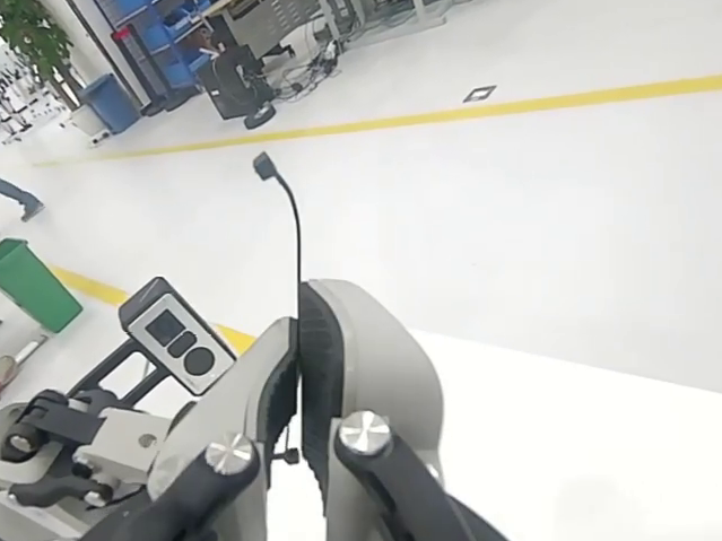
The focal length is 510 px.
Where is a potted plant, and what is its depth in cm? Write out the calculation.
Pixel: (18, 22)
Endpoints: (6, 48), (46, 9)
Span in the image = sqrt((46 - 6)**2 + (48 - 9)**2) = 56 px
Physical span ~ 51.7 cm
Depth = focal length * physical span / span in the image = 510 * 51.7 / 56 = 470.8 cm
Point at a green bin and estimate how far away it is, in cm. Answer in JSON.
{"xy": [8, 265], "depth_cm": 234.8}
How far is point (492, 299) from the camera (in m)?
1.474
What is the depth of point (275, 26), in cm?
381.0
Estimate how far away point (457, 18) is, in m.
3.153
